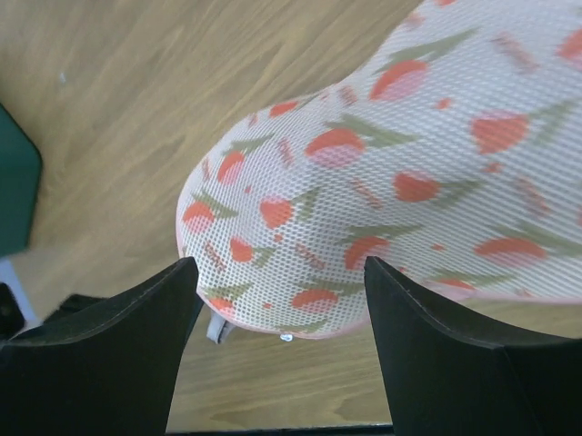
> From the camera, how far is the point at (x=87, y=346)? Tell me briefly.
Maybe 72 millimeters.
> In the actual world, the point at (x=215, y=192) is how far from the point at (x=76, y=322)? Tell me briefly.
Around 160 millimeters.
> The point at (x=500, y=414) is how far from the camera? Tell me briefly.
Approximately 58 millimeters.
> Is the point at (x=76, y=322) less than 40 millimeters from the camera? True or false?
False
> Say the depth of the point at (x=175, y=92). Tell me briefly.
It's 337 millimeters away.
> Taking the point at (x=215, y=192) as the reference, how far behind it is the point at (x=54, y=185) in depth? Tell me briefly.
259 millimeters farther.
